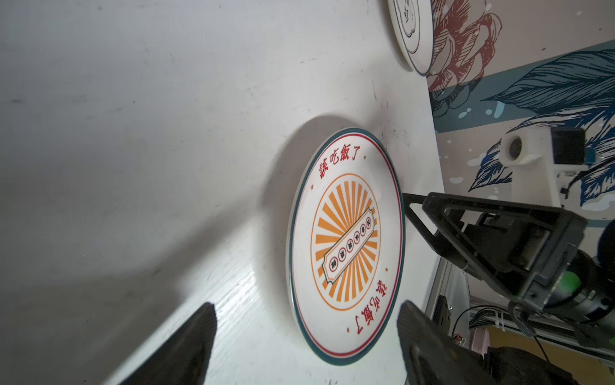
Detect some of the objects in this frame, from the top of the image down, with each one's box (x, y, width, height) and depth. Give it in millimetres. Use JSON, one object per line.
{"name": "white round plate", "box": [388, 0, 46, 76], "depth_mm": 329}
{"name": "white round plate", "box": [287, 128, 118, 237], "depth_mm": 191}

